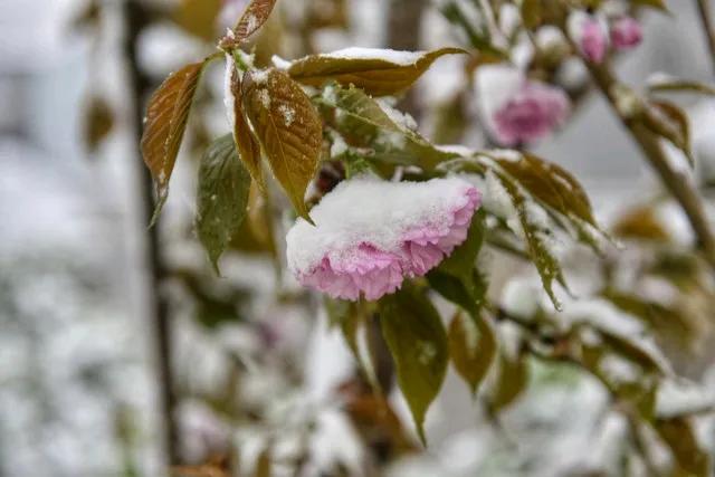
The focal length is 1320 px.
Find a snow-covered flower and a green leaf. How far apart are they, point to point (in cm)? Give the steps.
Snow-covered flower: pixel (380, 235), depth ≈ 34.0 cm
Green leaf: pixel (368, 68), depth ≈ 34.7 cm
Difference across the image ≈ 4.4 cm
Depth difference = 34.7 - 34.0 = 0.7 cm
Total distance = √(difference across the image² + depth difference²) = √(4.4² + 0.7²) = 4.5 cm
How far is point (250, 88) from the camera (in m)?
0.33
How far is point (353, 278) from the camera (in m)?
0.34
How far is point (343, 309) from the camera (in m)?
0.40
